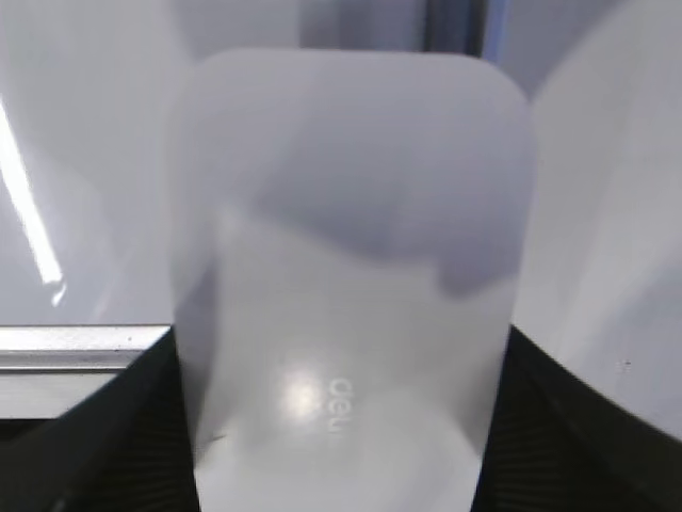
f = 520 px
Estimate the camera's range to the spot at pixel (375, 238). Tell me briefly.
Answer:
Roughly 88 mm.
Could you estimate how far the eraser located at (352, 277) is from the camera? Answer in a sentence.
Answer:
That's 90 mm.
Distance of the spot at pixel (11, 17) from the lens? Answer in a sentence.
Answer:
It's about 128 mm away.
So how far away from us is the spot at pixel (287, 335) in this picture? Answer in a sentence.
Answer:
I'd say 94 mm.
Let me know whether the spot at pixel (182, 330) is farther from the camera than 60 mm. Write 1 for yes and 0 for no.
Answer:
1
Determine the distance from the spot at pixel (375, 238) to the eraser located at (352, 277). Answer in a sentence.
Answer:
It comes to 8 mm.
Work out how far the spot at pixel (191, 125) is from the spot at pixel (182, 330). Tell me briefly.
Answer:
Around 37 mm, point to point.
